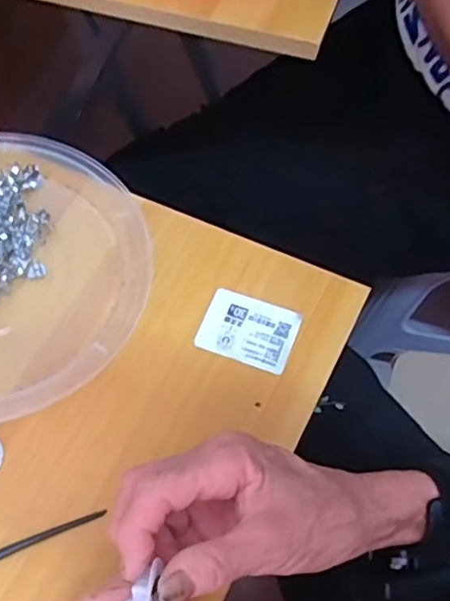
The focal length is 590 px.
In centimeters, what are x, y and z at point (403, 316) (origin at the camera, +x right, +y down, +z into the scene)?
(23.1, 3.1, 85.5)

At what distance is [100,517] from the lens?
0.307 metres

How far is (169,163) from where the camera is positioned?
0.743 metres

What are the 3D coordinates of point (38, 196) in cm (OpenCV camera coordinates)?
(-13.7, -7.3, 43.5)

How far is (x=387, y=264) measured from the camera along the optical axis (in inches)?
27.62

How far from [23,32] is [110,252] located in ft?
1.956

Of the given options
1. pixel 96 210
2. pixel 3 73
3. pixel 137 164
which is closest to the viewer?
pixel 96 210

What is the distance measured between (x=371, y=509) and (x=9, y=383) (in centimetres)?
21.9

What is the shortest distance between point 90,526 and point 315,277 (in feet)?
0.730

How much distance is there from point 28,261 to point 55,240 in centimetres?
3.0

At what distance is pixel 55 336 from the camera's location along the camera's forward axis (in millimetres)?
374

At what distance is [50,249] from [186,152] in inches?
14.20

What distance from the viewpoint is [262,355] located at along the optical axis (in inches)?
15.15

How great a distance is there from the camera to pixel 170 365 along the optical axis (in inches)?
14.78

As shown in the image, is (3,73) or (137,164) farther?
(3,73)

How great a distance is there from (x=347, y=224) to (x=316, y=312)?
273 millimetres

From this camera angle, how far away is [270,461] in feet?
0.896

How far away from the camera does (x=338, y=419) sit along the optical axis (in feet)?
1.334

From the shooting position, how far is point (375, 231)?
66.4 centimetres

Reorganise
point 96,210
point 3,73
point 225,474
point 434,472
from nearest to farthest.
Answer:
point 225,474 < point 434,472 < point 96,210 < point 3,73

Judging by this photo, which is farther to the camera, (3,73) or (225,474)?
(3,73)

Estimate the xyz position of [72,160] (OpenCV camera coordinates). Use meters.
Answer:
(-0.113, -0.097, 0.444)
